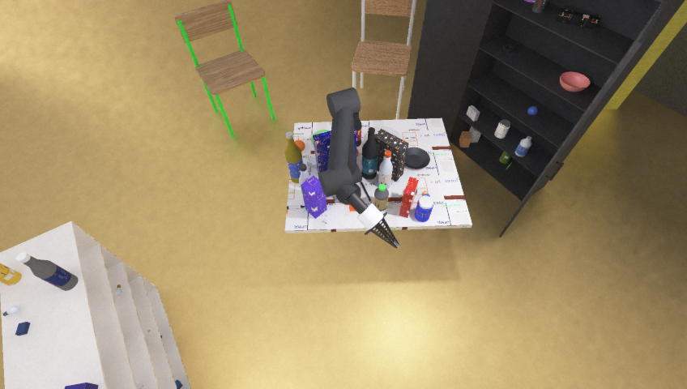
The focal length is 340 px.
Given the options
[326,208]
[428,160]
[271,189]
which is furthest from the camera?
[271,189]

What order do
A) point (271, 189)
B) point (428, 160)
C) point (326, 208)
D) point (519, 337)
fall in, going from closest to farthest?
1. point (326, 208)
2. point (428, 160)
3. point (519, 337)
4. point (271, 189)

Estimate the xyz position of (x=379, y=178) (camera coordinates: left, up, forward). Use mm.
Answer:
(-171, 75, 1605)

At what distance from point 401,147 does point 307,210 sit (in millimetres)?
518

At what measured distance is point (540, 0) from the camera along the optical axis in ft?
5.742

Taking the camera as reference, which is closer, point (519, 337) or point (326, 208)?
point (326, 208)

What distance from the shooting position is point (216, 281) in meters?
2.099

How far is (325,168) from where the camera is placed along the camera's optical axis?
159.2 cm

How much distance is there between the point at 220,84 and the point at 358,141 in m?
1.346

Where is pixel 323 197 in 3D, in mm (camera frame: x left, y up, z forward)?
(88, -13, 1492)

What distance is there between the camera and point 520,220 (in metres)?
2.305

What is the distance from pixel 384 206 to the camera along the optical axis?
154.7 centimetres

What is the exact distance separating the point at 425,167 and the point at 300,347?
1.191 m

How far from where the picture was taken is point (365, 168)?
1.628 meters

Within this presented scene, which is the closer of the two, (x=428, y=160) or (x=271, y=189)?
(x=428, y=160)

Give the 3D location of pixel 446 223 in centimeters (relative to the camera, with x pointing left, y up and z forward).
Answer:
(-46.8, -13.0, 152.9)

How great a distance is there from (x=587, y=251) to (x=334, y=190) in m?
1.931

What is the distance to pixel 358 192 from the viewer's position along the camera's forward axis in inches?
62.94

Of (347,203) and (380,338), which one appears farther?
(380,338)

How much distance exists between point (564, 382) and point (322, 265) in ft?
4.694

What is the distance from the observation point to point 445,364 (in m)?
1.797

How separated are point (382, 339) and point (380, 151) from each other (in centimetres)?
104.9

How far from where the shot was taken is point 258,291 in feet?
6.745
